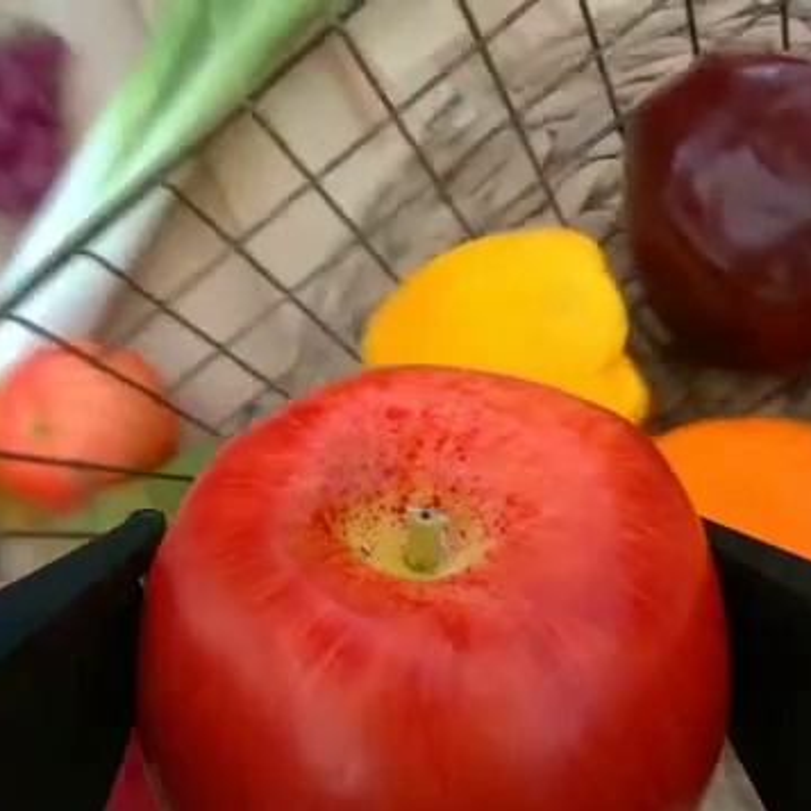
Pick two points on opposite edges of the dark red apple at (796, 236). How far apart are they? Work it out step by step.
True span ≈ 7.8 cm
Opposite edges: (796, 57), (796, 373)
Span in the image = 373 - 57 = 316 px
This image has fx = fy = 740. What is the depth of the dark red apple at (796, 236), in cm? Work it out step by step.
Depth = focal length · true span / span in the image = 740 · 7.8 / 316 = 18.3 cm
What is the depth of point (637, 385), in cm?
19.3
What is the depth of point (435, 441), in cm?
8.8
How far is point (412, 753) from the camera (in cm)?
6.5
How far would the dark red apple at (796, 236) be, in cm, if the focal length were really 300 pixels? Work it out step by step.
Depth = focal length · true span / span in the image = 300 · 7.8 / 316 = 7.4 cm
